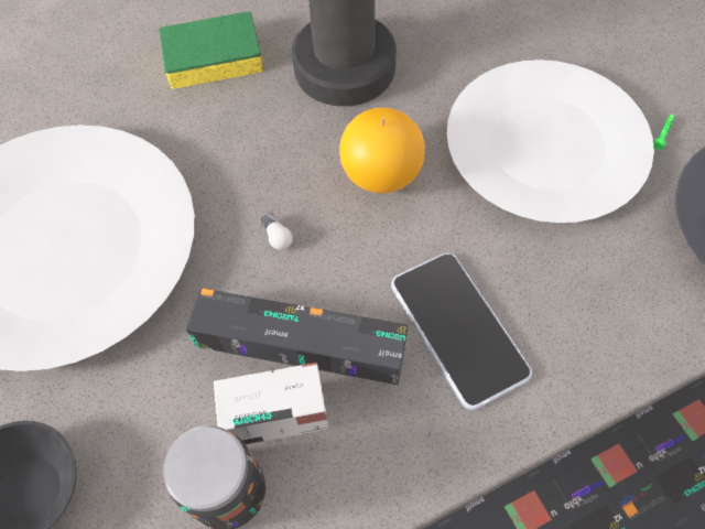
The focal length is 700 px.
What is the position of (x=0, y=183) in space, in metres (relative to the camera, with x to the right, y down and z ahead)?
(-0.358, -0.082, 0.716)

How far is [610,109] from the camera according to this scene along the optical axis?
2.441 ft

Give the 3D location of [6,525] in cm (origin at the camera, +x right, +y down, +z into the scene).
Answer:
(-27.8, 20.9, 56.4)

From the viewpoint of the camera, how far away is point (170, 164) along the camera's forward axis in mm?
706

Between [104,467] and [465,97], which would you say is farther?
[465,97]

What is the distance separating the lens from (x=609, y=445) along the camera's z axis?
52.89 inches

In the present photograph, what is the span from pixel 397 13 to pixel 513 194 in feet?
0.941

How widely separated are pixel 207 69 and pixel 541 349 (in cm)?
46.0

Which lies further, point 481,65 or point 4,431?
point 481,65

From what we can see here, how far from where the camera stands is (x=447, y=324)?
63.5 centimetres

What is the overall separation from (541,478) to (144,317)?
3.100 feet

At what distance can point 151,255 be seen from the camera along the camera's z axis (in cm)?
67.6

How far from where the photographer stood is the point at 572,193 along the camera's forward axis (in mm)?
700

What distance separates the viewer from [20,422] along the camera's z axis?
1.888ft

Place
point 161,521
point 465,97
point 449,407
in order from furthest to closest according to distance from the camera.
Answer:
point 465,97 → point 449,407 → point 161,521

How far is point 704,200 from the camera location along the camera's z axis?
27.17 inches

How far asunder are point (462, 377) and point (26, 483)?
0.375 meters

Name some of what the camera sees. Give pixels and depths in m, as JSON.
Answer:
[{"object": "plate", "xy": [550, 141], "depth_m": 0.734}, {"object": "box", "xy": [271, 403], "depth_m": 0.557}, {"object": "bulb", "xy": [277, 231], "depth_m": 0.669}, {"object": "sponge", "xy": [210, 50], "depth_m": 0.772}]
